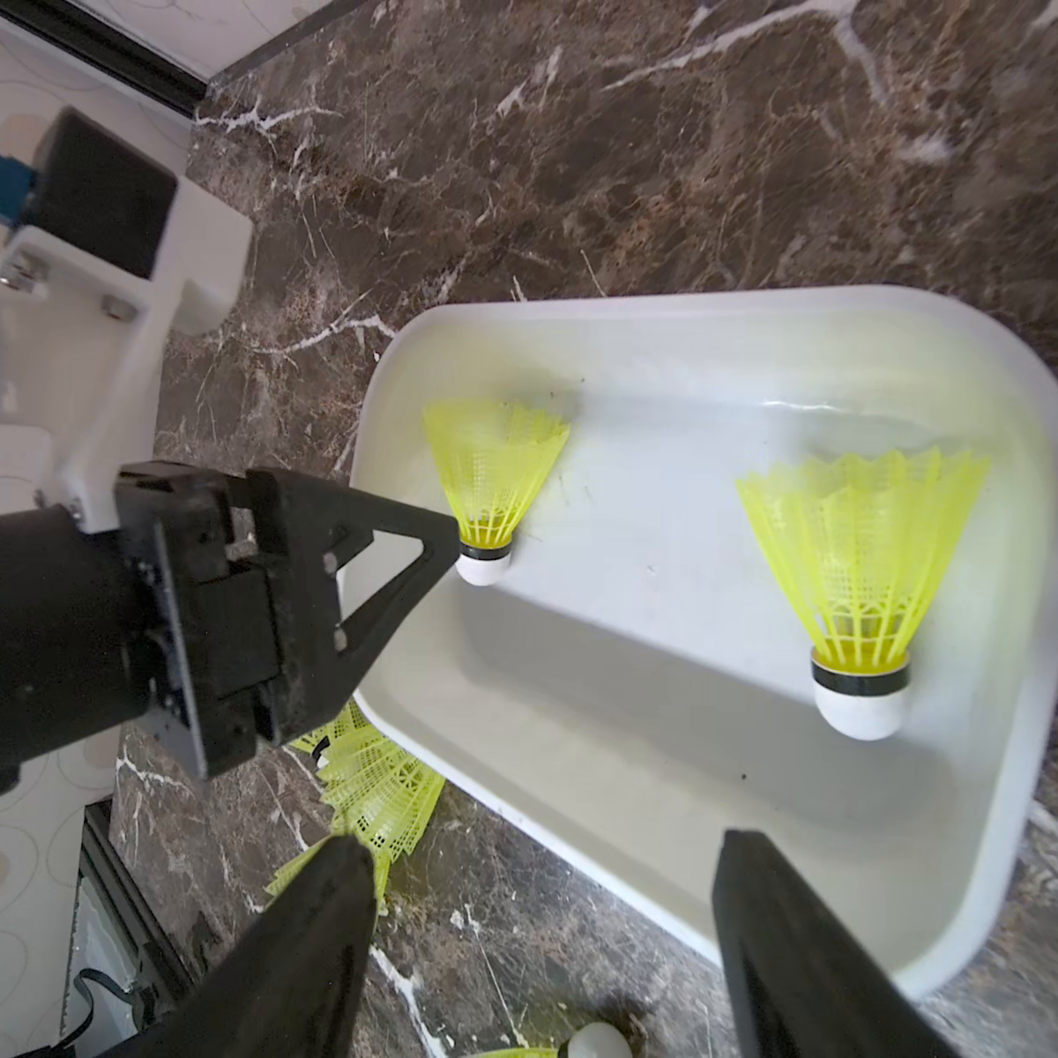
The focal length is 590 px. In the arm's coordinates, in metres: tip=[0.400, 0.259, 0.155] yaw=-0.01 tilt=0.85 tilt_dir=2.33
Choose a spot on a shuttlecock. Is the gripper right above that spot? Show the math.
Shuttlecock: pixel (856, 523)
Where the gripper would land: (798, 721)
Error right in the picture ≈ 0.029 m
Error up in the picture ≈ 0.057 m
Picture right, in the arm's axes = (cos(yaw), sin(yaw)) = (cos(-0.01), sin(-0.01)) = (1.000, -0.010)
Picture up, in the arm's axes = (-sin(yaw), cos(yaw)) = (0.010, 1.000)
Move = error right · picture right + error up · picture up = 0.029 · (1.000, -0.010) + 0.057 · (0.010, 1.000) = (0.030, 0.057) m
New position = tip + move = (0.400, 0.259) + (0.030, 0.057) = (0.430, 0.316) m
Length of the move = √(0.030² + 0.057²) = 0.064 m
Lined up (within 0.02 m)? 0.064 ≥ 0.02, so no
